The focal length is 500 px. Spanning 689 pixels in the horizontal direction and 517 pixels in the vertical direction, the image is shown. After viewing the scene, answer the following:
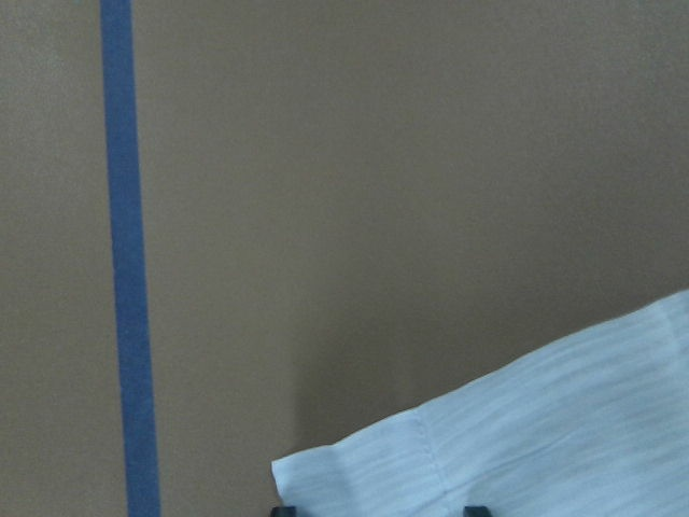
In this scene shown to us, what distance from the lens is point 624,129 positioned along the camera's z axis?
0.159 metres

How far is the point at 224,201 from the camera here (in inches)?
6.25

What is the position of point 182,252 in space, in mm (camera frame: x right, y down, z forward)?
(-51, -3, 158)

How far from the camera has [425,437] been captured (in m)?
0.153

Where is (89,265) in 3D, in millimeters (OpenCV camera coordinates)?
(-80, 1, 158)

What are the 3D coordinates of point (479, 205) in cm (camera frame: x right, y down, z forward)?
(4.2, -1.8, 15.8)

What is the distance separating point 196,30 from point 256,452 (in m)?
0.136

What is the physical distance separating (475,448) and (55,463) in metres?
0.129

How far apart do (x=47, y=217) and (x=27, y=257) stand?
0.014 m

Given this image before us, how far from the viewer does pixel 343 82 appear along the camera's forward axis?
0.528 ft

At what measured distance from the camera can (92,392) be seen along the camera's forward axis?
0.155 meters

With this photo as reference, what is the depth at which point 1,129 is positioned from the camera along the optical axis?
0.161m

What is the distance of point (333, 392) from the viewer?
155mm

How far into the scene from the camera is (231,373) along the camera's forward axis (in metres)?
0.155

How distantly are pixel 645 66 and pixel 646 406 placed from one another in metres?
0.108

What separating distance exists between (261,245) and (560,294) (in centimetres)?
9.5

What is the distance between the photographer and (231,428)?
154 mm

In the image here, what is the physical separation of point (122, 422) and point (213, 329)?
1.58 inches
